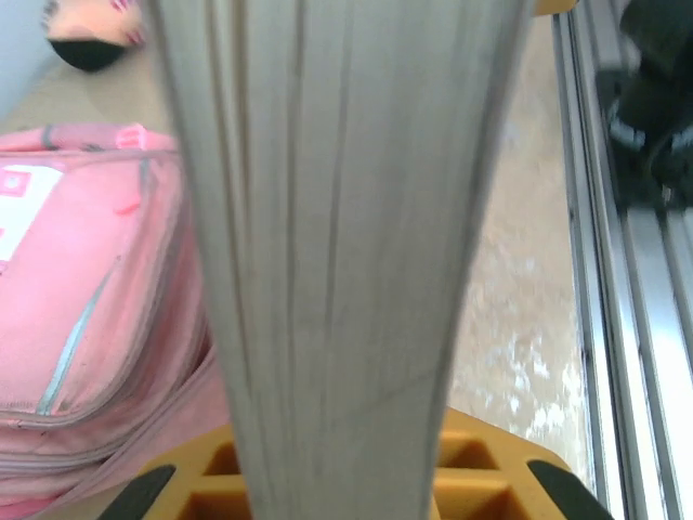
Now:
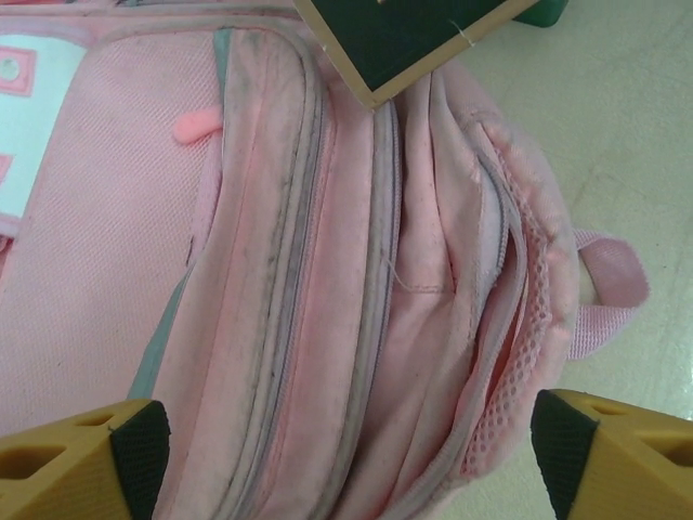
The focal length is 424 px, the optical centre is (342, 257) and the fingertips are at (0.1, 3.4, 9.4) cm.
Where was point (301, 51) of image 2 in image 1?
[181, 167]
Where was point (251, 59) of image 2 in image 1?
[159, 171]
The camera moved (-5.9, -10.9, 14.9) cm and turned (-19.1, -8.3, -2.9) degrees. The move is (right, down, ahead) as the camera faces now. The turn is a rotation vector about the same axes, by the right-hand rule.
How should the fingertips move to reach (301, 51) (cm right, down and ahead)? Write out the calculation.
Match in image 1: (181, 167)
Lens distortion: small
Without the rotation = (181, 167) rotated by (19.1, 8.3, 2.9) degrees = (240, 2)
Parallax in x = 240 - 301 = -61 px
Pixels from centre = 240 - 342 = -102 px
Depth = (focal length * move right - pixels from centre * move ahead) / parallax = (424 * (-5.9) - (-102) * 14.9) / (-61) = (-2501.6 - (-1519.8)) / (-61) = -981.8 / (-61) = 16.1 cm
Right of the camera = (x - centre x) * depth / focal length = (301 - 342) * 16.1 / 424 = -1.6 cm
Down from the camera = (y - centre y) * depth / focal length = (51 - 257) * 16.1 / 424 = -7.8 cm
From the fingertips = (right, down, depth) - fingertips = (-1.6, -7.8, 16.1) - (0.1, 3.4, 9.4) = (-1.7, -11.2, 6.7) cm
If I closed now, would that point be between the fingertips? no
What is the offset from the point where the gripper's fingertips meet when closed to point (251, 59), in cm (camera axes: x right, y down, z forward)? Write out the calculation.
Match in image 1: (159, 171)
Lens distortion: small
Without the rotation = (159, 171) rotated by (19.1, 8.3, 2.9) degrees = (218, 7)
Parallax in y = 7 - 59 = -52 px
Pixels from centre = 7 - 257 = -250 px
Depth = (focal length * move down - pixels from centre * move ahead) / parallax = (424 * (-10.9) - (-250) * 14.9) / (-52) = (-4621.6 - (-3725)) / (-52) = -896.6 / (-52) = 17.2 cm
Right of the camera = (x - centre x) * depth / focal length = (251 - 342) * 17.2 / 424 = -3.7 cm
Down from the camera = (y - centre y) * depth / focal length = (59 - 257) * 17.2 / 424 = -8.0 cm
From the fingertips = (right, down, depth) - fingertips = (-3.7, -8.0, 17.2) - (0.1, 3.4, 9.4) = (-3.8, -11.4, 7.8) cm
If I closed now, would that point be between the fingertips? no
